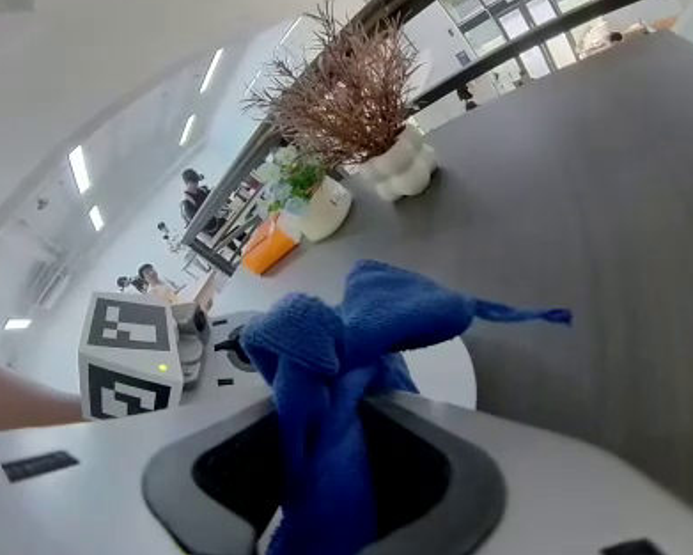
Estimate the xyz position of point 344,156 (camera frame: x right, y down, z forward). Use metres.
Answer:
(-0.002, -0.173, 0.363)

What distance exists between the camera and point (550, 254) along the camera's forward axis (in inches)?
7.64

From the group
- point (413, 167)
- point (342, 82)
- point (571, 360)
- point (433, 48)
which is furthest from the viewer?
point (433, 48)

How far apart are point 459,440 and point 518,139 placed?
36.5 centimetres

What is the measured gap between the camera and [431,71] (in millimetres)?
5640

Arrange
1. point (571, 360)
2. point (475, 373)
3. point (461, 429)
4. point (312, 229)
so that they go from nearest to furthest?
point (461, 429) < point (571, 360) < point (475, 373) < point (312, 229)

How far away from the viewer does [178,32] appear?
1.744m

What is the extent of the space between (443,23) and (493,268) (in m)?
7.805

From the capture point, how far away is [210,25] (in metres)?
1.985

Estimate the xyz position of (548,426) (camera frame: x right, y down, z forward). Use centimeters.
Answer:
(12.5, 9.4, 13.5)

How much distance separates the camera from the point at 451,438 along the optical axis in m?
0.074

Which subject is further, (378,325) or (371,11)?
(371,11)

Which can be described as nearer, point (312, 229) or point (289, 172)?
point (289, 172)

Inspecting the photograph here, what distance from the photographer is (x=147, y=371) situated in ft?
0.432

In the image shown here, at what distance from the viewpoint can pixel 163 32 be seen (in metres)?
1.642

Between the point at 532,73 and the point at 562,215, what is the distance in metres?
8.208

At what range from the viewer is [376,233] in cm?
40.3

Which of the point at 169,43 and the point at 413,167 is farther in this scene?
the point at 169,43

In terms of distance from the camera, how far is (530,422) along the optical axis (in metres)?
0.144

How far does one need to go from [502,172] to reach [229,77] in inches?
260.81

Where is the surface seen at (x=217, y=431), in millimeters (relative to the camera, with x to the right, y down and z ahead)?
(-39, 48, 71)

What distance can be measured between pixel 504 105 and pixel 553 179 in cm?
22.1

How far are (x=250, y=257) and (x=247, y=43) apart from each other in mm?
5857
